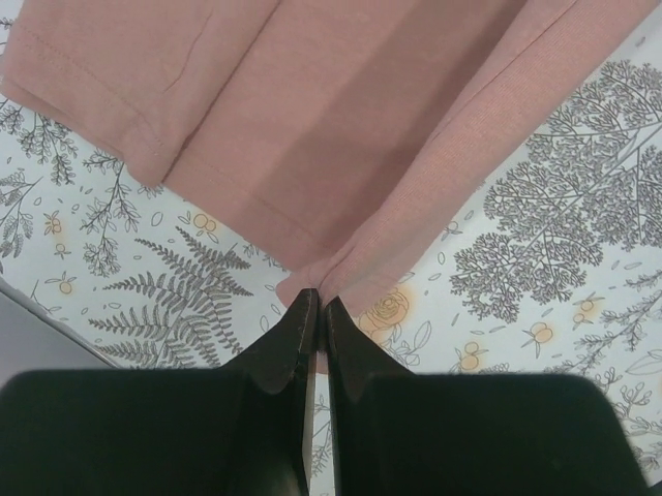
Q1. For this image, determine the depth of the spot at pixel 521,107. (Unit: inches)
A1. 5.7 inches.

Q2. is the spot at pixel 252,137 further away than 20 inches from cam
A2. No.

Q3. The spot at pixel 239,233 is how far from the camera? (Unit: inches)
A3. 9.5 inches.

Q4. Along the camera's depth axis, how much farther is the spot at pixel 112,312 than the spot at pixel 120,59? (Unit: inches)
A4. 2.0 inches.

